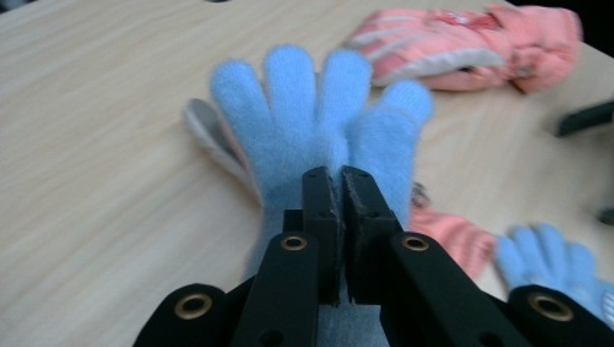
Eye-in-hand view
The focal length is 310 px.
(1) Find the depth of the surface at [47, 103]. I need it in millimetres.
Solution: ~235 mm
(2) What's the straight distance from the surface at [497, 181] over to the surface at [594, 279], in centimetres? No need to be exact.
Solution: ~9 cm
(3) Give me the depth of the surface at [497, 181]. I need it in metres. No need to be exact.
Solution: ~0.25 m
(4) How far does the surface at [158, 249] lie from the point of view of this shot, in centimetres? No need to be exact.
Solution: ~19 cm
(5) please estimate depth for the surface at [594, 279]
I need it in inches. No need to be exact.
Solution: ~8 in
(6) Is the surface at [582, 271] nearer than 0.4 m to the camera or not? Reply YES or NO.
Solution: YES
